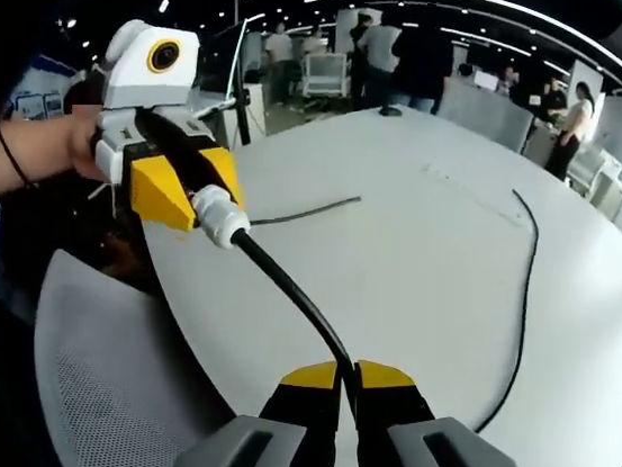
depth of the surface at (161, 187)
I need it in cm.
9.6 cm
Between the surface at (191, 413) and the surface at (534, 209), which is at greater depth?
the surface at (534, 209)
Taking depth into account, what's the distance between the surface at (529, 182) and the surface at (241, 224), in cm?
83.4 cm
Of the two, the surface at (241, 224) and the surface at (182, 319), which is closest to the camera?
the surface at (241, 224)
i need the depth for the surface at (529, 182)
I need it in cm.
50.4 cm
Work out how far the surface at (194, 253) is from the camera's viewpoint. I need it in cm.
35.7 cm
Quick check: how far is the surface at (161, 187) from the surface at (194, 253), in cm?
29.2 cm
